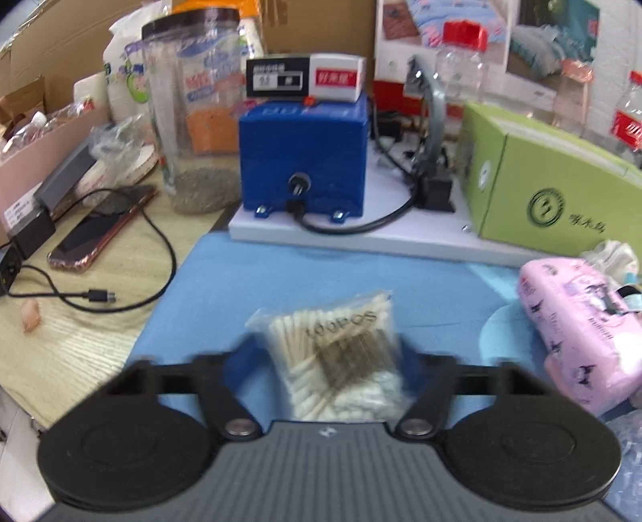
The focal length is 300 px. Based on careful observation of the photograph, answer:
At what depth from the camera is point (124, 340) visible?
161mm

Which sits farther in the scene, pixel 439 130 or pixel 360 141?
pixel 439 130

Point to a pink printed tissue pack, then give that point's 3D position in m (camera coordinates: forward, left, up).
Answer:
[577,329], at (0.114, -0.129, -0.033)

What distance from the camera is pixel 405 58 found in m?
0.341

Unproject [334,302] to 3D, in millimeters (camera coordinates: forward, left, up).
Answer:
(186, -3, -22)

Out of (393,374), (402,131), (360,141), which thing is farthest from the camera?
(402,131)

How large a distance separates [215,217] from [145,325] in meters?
0.138

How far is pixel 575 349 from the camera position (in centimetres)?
11.1

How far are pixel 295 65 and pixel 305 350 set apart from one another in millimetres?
221

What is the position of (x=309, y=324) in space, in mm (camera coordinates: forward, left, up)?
(127, 9, -25)

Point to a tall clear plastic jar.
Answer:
[192,112]

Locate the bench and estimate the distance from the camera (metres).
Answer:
[249,273], 0.204 metres

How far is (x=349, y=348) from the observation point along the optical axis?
0.123 metres

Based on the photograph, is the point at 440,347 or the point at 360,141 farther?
the point at 360,141

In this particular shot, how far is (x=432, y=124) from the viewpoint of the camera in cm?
24.2

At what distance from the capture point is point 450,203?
9.56 inches

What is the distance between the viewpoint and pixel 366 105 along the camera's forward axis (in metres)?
0.230

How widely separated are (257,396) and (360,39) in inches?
17.65

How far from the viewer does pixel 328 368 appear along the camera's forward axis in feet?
0.393

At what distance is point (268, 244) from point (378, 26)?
34.5 centimetres

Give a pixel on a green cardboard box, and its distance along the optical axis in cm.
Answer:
(545,176), 17.1 cm
